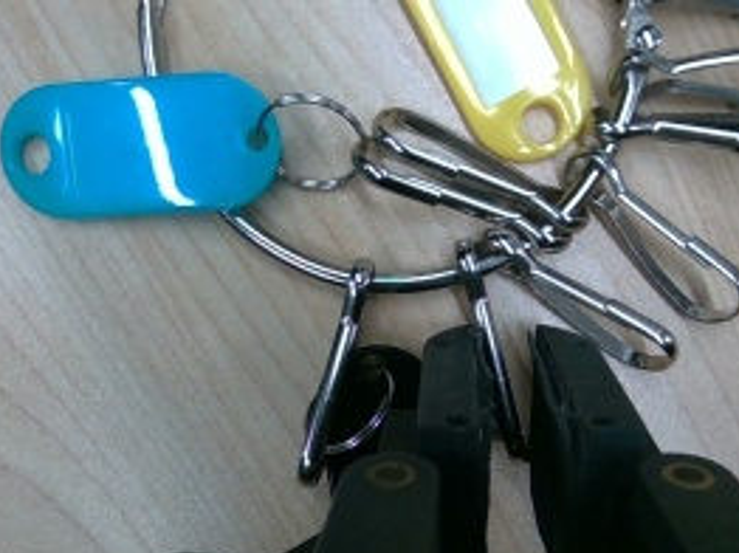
Could you tell me the width of the blue tag at pixel 142,145 in cm?
around 2.0cm
Please tell me how long the blue tag at pixel 142,145 is. Answer in cm.
around 4.6cm
Let me check the distance from the blue tag at pixel 142,145 to the yellow tag at pixel 497,63. Answer in cm.
around 5.9cm
